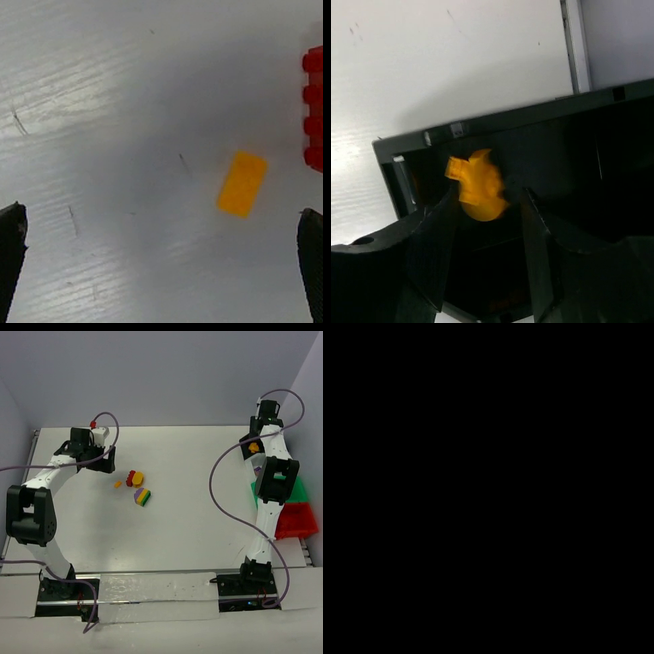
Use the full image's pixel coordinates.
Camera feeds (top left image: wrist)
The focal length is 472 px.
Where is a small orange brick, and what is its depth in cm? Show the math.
Pixel: (241, 183)
Edge pixels: (229, 214), (253, 155)
Apparent size = √((253 - 229)² + (214 - 155)²) = 64 px
Physical size ≈ 3.3 cm
Distance = focal length × physical size / apparent size = 472 × 3.3 / 64 = 24.3 cm
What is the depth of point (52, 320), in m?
0.253
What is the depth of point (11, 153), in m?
0.239
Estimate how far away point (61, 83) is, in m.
0.236
